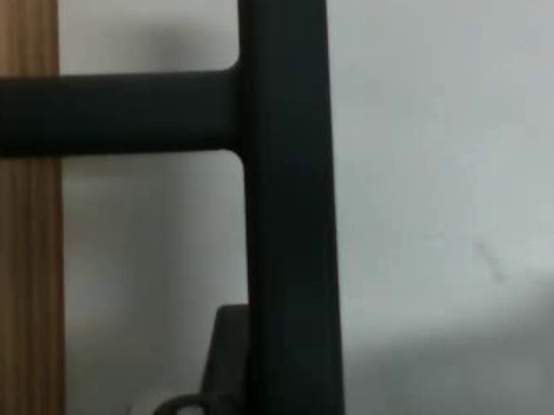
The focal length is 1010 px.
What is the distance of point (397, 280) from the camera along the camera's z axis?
21.6 centimetres

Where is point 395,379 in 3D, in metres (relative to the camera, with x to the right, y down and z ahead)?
(0.025, 0.036, 0.214)

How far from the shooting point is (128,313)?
216mm

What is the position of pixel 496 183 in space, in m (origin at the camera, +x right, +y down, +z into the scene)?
(0.048, -0.005, 0.218)

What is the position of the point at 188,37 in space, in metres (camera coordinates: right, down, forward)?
(-0.019, -0.037, 0.223)

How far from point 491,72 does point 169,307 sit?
0.284 ft

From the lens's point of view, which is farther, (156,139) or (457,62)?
(457,62)

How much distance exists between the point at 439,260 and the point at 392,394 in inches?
1.19

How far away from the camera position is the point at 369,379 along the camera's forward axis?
214mm

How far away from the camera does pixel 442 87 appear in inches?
8.69

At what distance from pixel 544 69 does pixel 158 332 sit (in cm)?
10.1

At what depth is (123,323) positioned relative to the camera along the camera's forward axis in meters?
0.215

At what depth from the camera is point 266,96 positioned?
143 millimetres

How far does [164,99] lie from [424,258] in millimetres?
83

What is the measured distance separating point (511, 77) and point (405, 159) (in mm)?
30

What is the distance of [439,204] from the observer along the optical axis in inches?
8.58

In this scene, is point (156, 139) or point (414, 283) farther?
point (414, 283)

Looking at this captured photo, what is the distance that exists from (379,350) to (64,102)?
91mm

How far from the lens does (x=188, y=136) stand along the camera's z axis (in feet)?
0.506

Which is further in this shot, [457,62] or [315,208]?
[457,62]

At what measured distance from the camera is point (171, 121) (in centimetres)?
15.5
